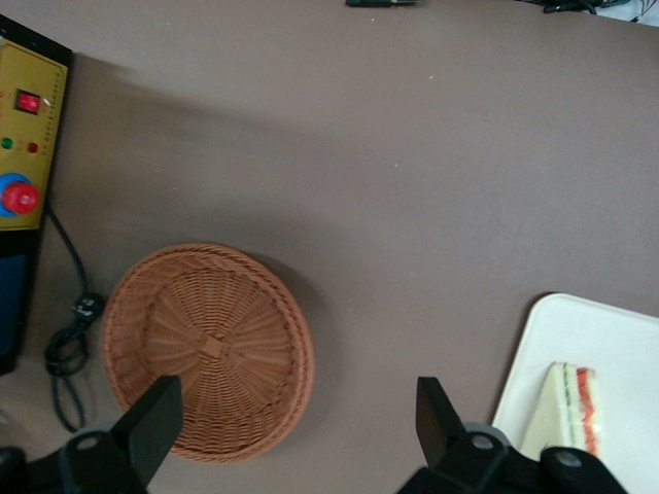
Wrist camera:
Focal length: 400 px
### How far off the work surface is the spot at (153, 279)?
Its height is 3.4 cm.

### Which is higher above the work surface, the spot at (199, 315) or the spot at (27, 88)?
It's the spot at (27, 88).

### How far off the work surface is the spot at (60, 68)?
Its height is 3.1 cm.

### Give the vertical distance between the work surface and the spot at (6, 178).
Its height is 8.1 cm.

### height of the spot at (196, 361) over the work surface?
It's 1.7 cm up.

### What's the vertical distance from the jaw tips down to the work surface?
The tips are 36.4 cm up.

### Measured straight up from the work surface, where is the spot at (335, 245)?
Its height is 0.0 cm.

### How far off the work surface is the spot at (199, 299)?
It's 1.6 cm up.

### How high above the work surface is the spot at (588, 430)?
It's 6.6 cm up.

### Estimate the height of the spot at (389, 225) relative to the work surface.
It's 0.0 cm up.

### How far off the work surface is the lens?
It's 51.7 cm up.

